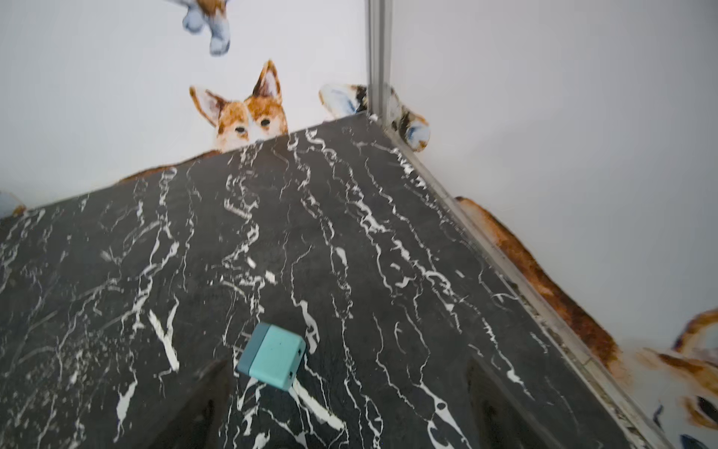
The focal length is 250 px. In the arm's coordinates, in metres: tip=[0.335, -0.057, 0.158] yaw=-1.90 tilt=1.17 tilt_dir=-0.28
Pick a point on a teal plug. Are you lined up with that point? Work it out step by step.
Teal plug: pixel (272, 356)
Where the gripper would land, going straight down: (368, 418)
Offset right in the image: about -0.083 m
Offset up in the image: about 0.039 m
Image right, in the arm's axes = (cos(yaw), sin(yaw)) = (cos(-1.90), sin(-1.90)) = (-0.323, -0.946)
Image up, in the arm's axes = (-sin(yaw), cos(yaw)) = (0.946, -0.323)
Move = offset right * image right + offset up * image up = -0.083 * (-0.323, -0.946) + 0.039 * (0.946, -0.323) = (0.064, 0.066) m
New position = tip + move = (0.335, -0.057) + (0.064, 0.066) = (0.399, 0.009) m
Distance to move = sqrt(0.064^2 + 0.066^2) = 0.092 m
Lined up (within 0.02 m)? 0.092 >= 0.02, so no
